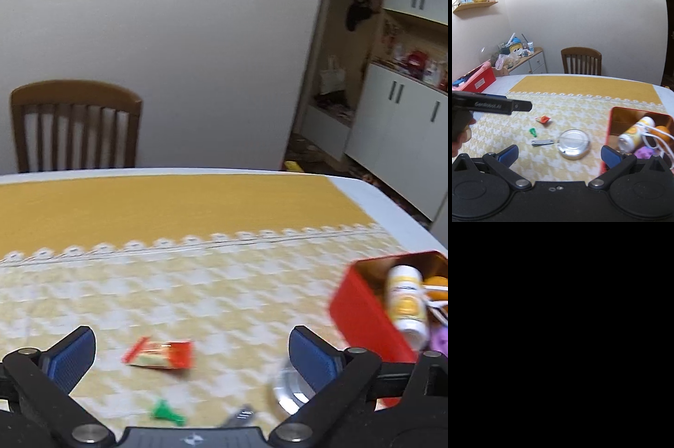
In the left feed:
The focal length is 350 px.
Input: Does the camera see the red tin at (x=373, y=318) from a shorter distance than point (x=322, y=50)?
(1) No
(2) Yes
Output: 2
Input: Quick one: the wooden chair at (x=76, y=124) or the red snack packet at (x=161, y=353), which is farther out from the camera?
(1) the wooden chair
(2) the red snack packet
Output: 1
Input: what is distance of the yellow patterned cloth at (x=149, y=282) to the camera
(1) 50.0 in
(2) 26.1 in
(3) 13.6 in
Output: 3
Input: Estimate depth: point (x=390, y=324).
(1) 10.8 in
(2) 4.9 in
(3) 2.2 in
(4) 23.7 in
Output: 1
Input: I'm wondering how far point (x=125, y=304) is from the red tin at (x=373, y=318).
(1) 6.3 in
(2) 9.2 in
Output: 2
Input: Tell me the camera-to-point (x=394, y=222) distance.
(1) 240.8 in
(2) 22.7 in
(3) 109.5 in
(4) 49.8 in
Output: 2
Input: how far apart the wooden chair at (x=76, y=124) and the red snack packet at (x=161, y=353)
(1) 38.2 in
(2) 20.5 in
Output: 1
